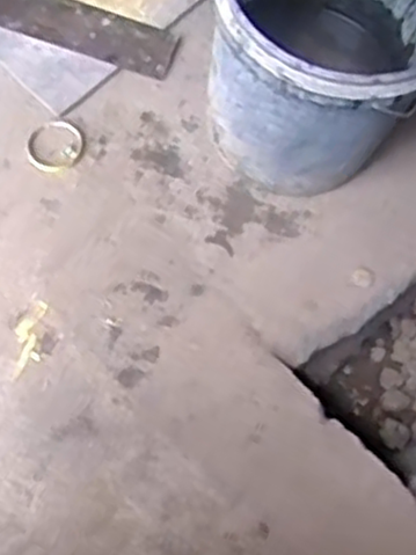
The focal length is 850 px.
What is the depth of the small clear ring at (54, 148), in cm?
124.0
